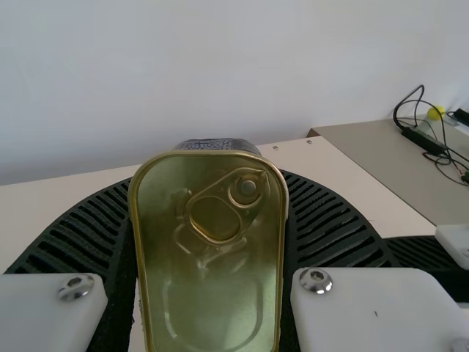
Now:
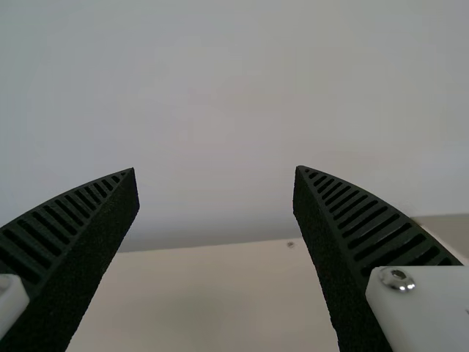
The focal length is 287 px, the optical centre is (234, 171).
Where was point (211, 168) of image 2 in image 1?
[70, 70]
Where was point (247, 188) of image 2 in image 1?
[128, 97]
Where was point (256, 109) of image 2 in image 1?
out of view
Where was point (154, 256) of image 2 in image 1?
[10, 187]
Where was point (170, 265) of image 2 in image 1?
[34, 196]
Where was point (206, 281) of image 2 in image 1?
hidden
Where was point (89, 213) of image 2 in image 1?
on the gripper
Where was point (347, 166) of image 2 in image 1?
[248, 68]
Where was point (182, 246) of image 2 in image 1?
[56, 173]
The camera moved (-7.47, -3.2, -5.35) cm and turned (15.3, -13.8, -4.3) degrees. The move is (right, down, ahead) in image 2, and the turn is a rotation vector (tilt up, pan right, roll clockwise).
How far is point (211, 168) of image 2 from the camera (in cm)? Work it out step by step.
In image 1: (70, 70)
Lens distortion: small
Corrected for the turn = (70, 70) rotated by (-15.3, 13.8, 4.3) degrees = (162, 148)
Disparity in x = 162 - 211 = -49 px
Pixels from centre = 162 - 234 = -72 px
Depth = (focal length * move right - pixels from centre * move ahead) / disparity = (287 * (-7.47) - (-72) * (-5.35)) / (-49) = (-2143.89 - 385.2) / (-49) = -2529.09 / (-49) = 51.6 cm
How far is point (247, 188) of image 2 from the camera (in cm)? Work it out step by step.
In image 1: (128, 97)
Lens distortion: small
Corrected for the turn = (128, 97) rotated by (-15.3, 13.8, 4.3) degrees = (206, 173)
Disparity in x = 206 - 247 = -41 px
Pixels from centre = 206 - 234 = -28 px
Depth = (focal length * move right - pixels from centre * move ahead) / disparity = (287 * (-7.47) - (-28) * (-5.35)) / (-41) = (-2143.89 - 149.8) / (-41) = -2293.69 / (-41) = 55.9 cm
